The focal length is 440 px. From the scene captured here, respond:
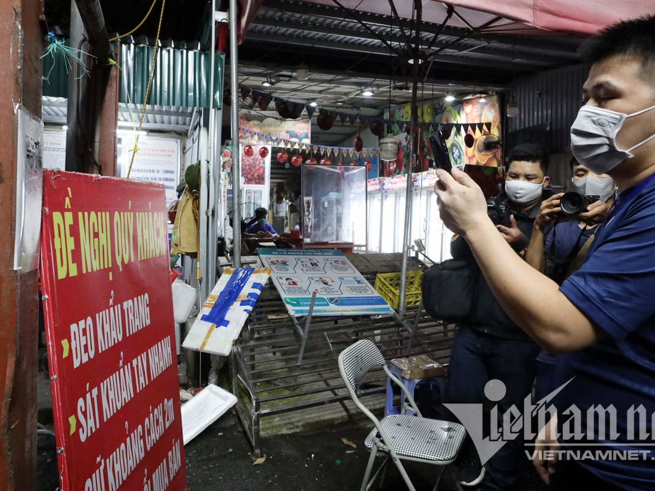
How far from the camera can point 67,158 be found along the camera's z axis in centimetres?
305

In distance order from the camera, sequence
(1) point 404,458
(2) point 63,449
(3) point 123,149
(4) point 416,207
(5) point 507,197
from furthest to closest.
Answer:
(4) point 416,207 > (3) point 123,149 > (5) point 507,197 > (1) point 404,458 > (2) point 63,449

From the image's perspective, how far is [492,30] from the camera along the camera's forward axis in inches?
191

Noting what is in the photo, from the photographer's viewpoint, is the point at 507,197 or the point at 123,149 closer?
the point at 507,197

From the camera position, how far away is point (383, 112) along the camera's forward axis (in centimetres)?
1387

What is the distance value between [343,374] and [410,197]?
3.21 m

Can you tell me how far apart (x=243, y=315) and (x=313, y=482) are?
1.51 meters

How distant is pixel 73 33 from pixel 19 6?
6.37 ft

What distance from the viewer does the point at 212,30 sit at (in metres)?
4.80

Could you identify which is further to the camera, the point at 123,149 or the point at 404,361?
the point at 123,149

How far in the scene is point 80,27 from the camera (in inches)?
116

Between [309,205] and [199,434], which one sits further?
[309,205]

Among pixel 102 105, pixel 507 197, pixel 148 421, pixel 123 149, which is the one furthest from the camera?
pixel 123 149

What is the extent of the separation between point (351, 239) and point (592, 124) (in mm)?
9848

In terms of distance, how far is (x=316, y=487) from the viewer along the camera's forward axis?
3.13 m

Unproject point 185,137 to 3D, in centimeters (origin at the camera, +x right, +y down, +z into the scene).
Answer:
(-289, -220, 882)

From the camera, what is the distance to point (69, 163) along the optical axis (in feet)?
10.0

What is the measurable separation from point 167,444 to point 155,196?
4.56 feet

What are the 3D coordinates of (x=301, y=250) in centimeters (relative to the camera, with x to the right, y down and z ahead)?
(-35, 6, 590)

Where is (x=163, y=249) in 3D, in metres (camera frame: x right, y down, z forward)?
(-0.99, 0.02, 2.60)

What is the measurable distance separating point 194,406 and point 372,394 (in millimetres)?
1747

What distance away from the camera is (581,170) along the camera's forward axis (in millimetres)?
3079

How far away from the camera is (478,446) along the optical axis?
3222mm
